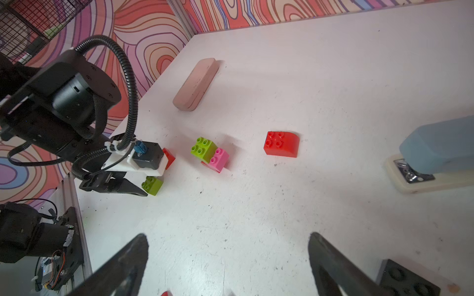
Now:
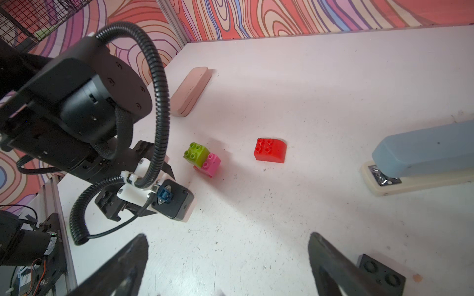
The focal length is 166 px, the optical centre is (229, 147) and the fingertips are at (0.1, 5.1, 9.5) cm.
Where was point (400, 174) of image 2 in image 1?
[435, 169]
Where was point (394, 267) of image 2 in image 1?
[425, 274]
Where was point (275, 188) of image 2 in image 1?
[287, 184]
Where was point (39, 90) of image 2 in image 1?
[36, 86]
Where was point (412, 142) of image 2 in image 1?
[452, 133]
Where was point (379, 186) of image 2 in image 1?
[406, 183]
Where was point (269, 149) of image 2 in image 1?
[280, 143]
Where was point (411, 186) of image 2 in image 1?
[447, 184]
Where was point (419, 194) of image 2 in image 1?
[456, 192]
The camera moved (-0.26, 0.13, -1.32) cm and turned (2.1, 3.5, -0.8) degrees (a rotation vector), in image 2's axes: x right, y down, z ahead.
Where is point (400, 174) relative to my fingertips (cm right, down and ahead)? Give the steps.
Match in image 1: (435, 169)
Lens distortion: small
Without the rotation = (435, 169) rotated by (-2.1, -3.5, 0.8) degrees = (412, 176)
Shift in x = 412 - 400 = 12 px
Pixels from centre = 412 - 229 = 183 px
Depth = (focal length * move right - pixels from centre * move ahead) / shift = (166 * (-0.26) - 183 * (-1.32)) / 12 = (-43.16 - (-241.56)) / 12 = 198.4 / 12 = 16.5 cm
Right of the camera ~ 17.1 cm
Down from the camera ~ 2.5 cm
From the fingertips = (right, down, depth) - fingertips = (17.1, 2.5, 16.5) - (0.1, 5.1, 9.5) = (17.0, -2.6, 7.0) cm
Between the fingers? no
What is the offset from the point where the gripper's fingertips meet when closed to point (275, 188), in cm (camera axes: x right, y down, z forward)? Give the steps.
Match in image 1: (287, 184)
Lens distortion: small
Without the rotation = (287, 184) rotated by (-2.1, -3.5, 0.8) degrees = (276, 190)
Shift in y = 190 - 188 = 2 px, too small to triangulate
Depth ~ 25.9 cm
Right of the camera ~ 7.3 cm
Down from the camera ~ 6.0 cm
From the fingertips = (right, down, depth) - fingertips = (7.3, 6.0, 25.9) - (0.1, 5.1, 9.5) = (7.2, 0.9, 16.4) cm
Between the fingers? no
